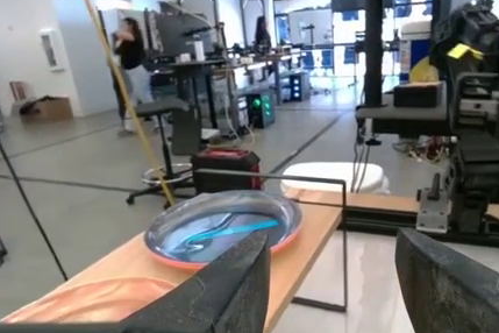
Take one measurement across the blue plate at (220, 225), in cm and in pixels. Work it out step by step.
Physical span ≈ 15.7 cm
Edge pixels: (146, 244), (300, 207)
Span in pixels = √((300 − 146)² + (244 − 207)²) = 158 px
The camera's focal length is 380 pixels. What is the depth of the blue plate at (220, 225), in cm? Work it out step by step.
Depth = focal length × physical span ÷ span in pixels = 380 × 15.7 ÷ 158 = 37.8 cm
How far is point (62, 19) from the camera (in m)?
5.200
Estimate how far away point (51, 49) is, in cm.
531.3
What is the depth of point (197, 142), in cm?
344.0
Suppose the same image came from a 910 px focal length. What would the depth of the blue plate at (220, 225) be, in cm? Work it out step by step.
Depth = focal length × physical span ÷ span in pixels = 910 × 15.7 ÷ 158 = 90.4 cm
